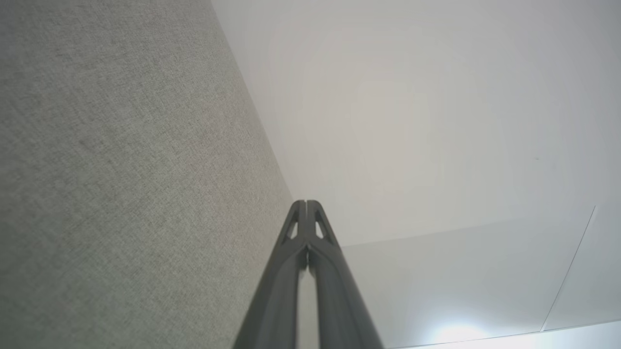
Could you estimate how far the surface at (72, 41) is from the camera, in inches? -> Approx. 5 in.
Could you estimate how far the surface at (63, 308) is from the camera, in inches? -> Approx. 4 in.
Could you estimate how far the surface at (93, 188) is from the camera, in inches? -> Approx. 5 in.
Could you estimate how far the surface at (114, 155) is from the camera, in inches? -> Approx. 5 in.
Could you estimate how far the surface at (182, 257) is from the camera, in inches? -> Approx. 7 in.
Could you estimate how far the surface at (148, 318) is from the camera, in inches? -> Approx. 5 in.
